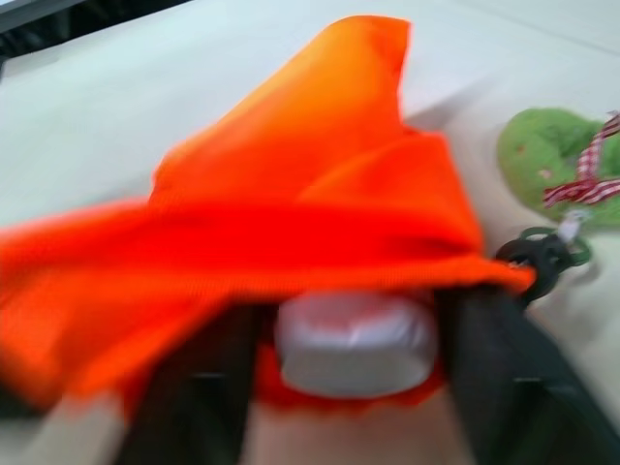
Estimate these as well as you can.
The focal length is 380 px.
Looking at this photo, what's the depth of point column 146, row 385? Use a full sentence.
=> Point column 146, row 385 lies at roughly 6.5 cm from the camera.
distance camera point column 343, row 448
Use a full sentence.
=> The camera's distance to point column 343, row 448 comes out to 8.7 cm.
Distance of the white tube at pixel column 356, row 341 from camera < 10 cm?
=> yes
please estimate depth for point column 303, row 314
Use a full sentence.
=> From the lens, point column 303, row 314 is about 7.4 cm away.
